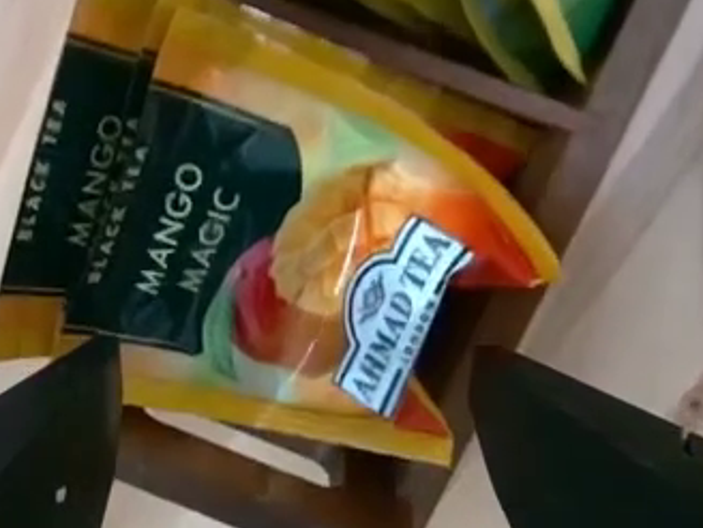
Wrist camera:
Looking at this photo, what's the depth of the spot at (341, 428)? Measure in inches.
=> 4.5 inches
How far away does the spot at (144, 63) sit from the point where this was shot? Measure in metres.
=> 0.101 metres
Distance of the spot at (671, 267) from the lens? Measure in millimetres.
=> 178 millimetres
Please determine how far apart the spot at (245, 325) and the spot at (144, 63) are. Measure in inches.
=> 1.7 inches
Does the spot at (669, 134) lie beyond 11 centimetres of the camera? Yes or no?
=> yes
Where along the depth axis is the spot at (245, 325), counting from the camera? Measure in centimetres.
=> 11.1 centimetres
